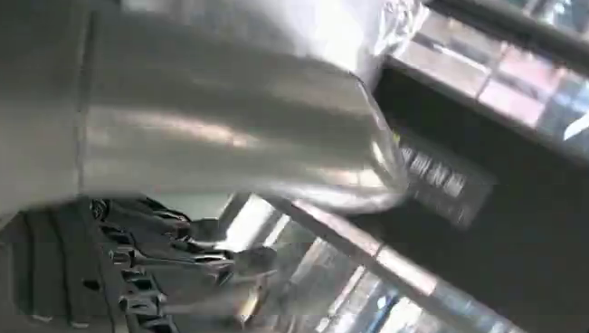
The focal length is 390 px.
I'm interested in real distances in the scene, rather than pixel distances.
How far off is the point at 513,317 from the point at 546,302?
2.7 cm

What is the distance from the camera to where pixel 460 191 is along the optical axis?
0.345 metres

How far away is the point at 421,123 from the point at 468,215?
0.090 metres

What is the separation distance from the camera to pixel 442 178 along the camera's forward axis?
0.350 metres

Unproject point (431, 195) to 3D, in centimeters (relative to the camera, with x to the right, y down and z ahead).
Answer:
(11.8, 2.5, 34.8)

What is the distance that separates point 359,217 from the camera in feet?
1.165

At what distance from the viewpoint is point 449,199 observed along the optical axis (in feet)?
1.132

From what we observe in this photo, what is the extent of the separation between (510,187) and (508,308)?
0.096m

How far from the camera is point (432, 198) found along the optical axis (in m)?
0.348

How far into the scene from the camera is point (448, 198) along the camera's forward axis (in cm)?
34.5

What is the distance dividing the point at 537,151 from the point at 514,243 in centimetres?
8.1

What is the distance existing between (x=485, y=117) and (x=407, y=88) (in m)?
0.072

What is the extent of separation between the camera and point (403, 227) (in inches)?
13.65

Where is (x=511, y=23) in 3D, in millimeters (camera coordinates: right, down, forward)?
(1578, -1047, 2911)

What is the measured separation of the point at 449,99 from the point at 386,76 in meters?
0.061

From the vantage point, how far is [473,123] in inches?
14.01

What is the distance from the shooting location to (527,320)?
31.5 centimetres

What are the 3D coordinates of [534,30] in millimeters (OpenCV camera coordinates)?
(1705, -972, 2856)
